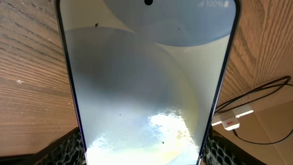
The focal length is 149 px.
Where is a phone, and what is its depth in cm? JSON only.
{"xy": [146, 82], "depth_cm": 7.3}
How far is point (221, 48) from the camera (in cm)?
6.5
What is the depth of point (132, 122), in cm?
8.3
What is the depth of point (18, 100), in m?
0.145
